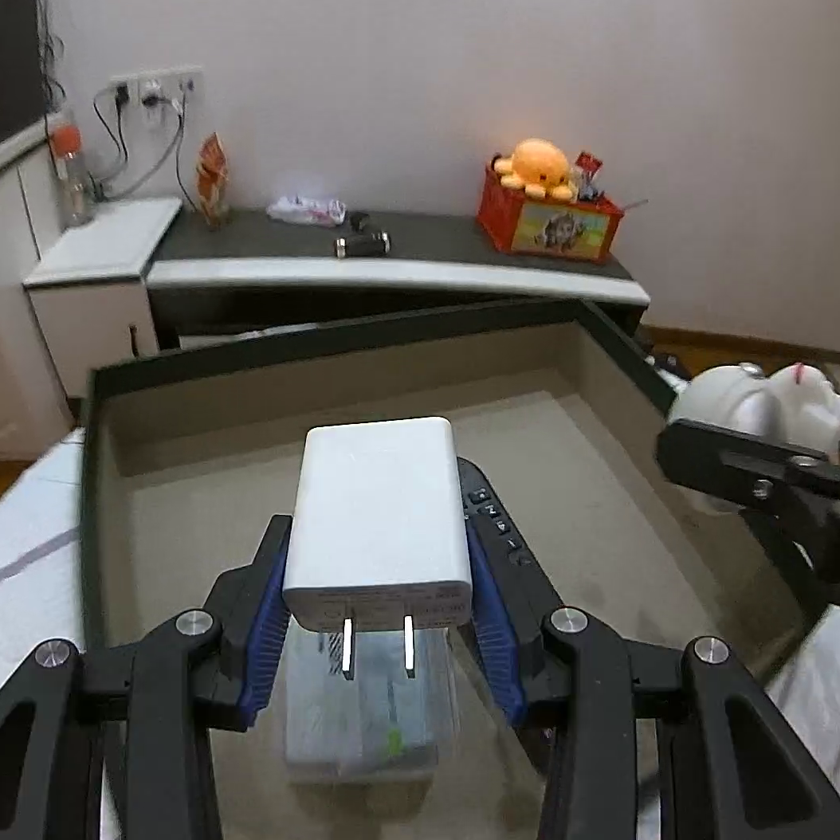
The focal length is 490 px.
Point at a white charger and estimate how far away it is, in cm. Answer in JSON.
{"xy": [376, 559], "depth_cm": 9.7}
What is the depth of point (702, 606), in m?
0.192
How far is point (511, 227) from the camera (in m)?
1.095
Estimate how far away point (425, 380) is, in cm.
27.1
